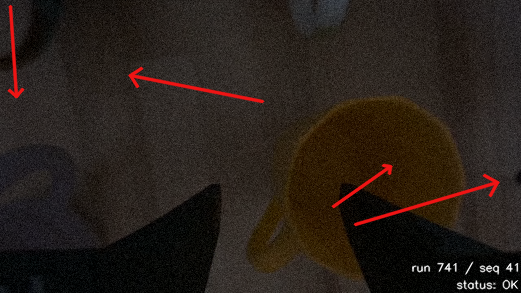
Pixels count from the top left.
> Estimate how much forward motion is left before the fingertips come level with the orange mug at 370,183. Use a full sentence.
Looking down the gripper's axis, the fingertips are behind the orange mug at 370,183 by 71 mm.
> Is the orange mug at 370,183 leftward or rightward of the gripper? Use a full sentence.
To bring the tool in line with the orange mug at 370,183, nudge it right.
